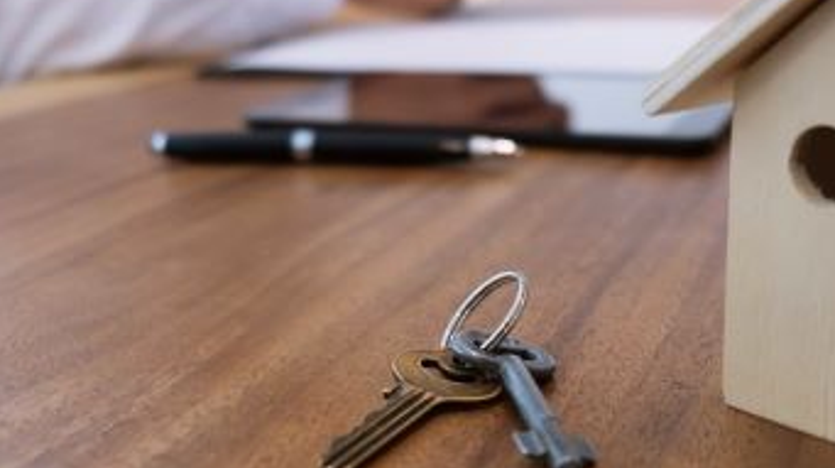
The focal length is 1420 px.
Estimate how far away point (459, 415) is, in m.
0.311
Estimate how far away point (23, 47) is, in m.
0.727
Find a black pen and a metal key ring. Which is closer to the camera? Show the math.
Black pen: at (331, 145), depth ≈ 48.9 cm
Metal key ring: at (476, 305), depth ≈ 35.4 cm
Comparison: 35.4 < 48.9
Closer to the camera: metal key ring
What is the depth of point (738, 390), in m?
0.314
